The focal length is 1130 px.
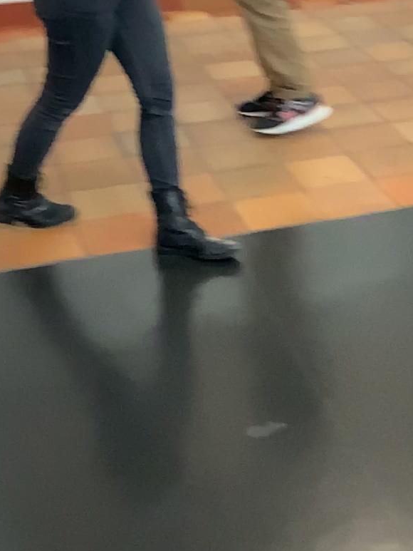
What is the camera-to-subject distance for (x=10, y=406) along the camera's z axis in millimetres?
2677

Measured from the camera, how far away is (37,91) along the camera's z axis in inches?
132

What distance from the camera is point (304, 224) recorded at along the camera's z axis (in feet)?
11.4

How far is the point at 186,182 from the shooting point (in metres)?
3.83

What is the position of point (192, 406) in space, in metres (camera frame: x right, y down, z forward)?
(-0.03, 0.30, 2.62)

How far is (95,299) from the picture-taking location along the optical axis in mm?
3131

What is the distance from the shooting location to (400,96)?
178 inches

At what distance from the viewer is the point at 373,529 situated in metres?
2.21

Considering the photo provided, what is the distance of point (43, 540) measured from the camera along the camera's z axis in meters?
2.25

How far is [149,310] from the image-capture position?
3053 mm
